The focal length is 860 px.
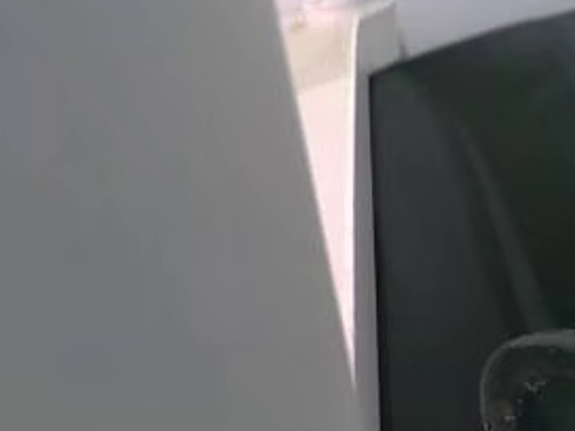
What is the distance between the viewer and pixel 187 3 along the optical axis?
0.047 meters

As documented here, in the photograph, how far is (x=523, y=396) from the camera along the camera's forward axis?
87 mm

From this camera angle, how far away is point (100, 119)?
0.047 meters

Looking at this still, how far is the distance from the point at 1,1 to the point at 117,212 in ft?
0.044

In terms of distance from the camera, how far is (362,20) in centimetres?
51.4

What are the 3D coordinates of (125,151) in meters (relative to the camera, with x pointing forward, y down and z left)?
(0.047, -0.004, 0.009)

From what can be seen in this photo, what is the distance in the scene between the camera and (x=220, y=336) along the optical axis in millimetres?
54

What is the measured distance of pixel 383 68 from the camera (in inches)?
20.27

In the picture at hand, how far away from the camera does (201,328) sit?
5.4 cm

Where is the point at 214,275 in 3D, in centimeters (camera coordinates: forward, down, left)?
(5.1, 0.4, 0.4)

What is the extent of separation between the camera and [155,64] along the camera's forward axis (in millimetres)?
45

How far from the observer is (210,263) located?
51 millimetres

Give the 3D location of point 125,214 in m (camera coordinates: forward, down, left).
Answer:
(0.050, 0.000, 0.010)
